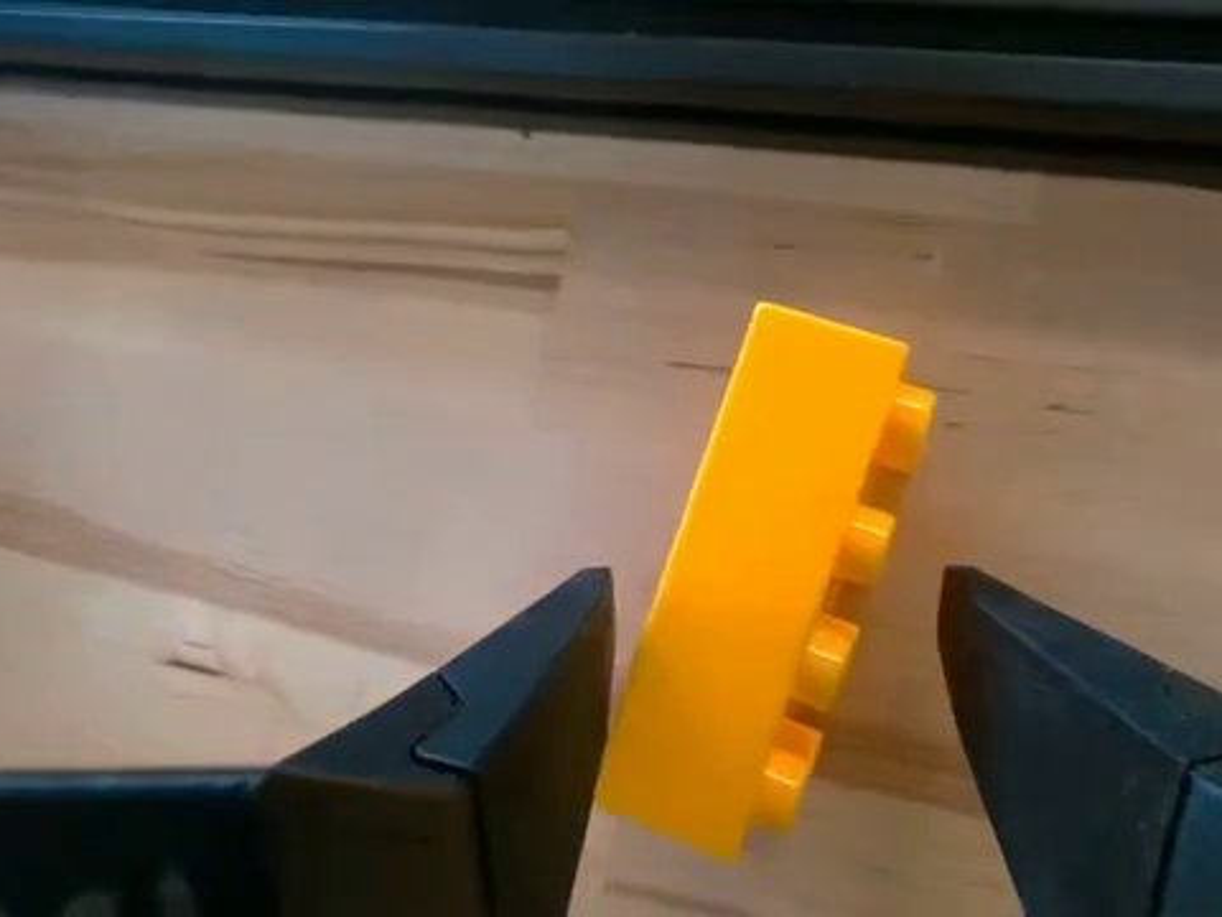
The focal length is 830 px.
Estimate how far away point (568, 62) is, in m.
0.130
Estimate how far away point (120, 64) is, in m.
0.164
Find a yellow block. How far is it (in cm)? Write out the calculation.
Position in the image: (775, 574)
Endpoints: (679, 838), (857, 329)
Apparent size = sqrt((857 - 679)^2 + (838 - 329)^2) = 539 px
Actual size: about 6.6 cm
Distance from the camera = focal length * actual size / apparent size = 830 * 6.6 / 539 = 10.2 cm
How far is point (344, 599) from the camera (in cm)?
14.7
